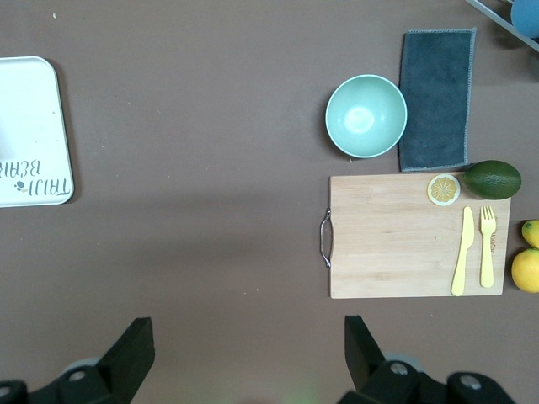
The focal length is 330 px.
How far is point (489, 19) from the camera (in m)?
0.552
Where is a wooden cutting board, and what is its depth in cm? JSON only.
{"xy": [396, 240], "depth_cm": 60.8}
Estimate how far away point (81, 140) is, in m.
0.604
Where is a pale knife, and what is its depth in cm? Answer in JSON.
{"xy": [466, 239], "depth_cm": 60.3}
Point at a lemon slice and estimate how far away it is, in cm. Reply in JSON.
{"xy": [444, 187], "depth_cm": 58.7}
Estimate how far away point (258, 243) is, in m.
0.627
